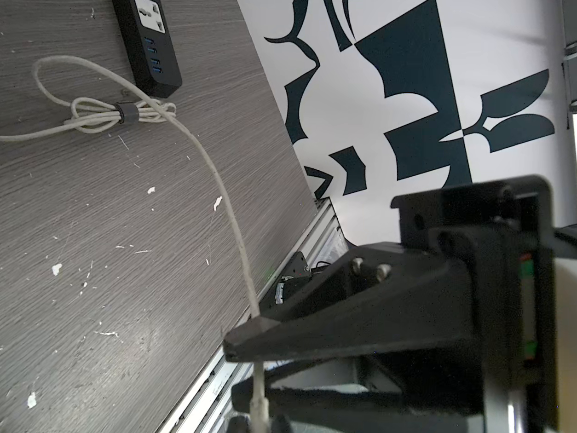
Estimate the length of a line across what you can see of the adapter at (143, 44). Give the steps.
Real span ≈ 5.6 cm
Edges: (126, 50), (170, 37)
Span in the image = √((170 - 126)² + (50 - 37)²) = 46 px
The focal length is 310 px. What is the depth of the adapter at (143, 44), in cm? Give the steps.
Depth = focal length · real span / span in the image = 310 · 5.6 / 46 = 37.7 cm
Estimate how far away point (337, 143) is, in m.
0.686
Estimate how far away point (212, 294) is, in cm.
43.1
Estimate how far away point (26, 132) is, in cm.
28.1
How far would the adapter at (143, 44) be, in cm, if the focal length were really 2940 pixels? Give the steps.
Depth = focal length · real span / span in the image = 2940 · 5.6 / 46 = 357.9 cm
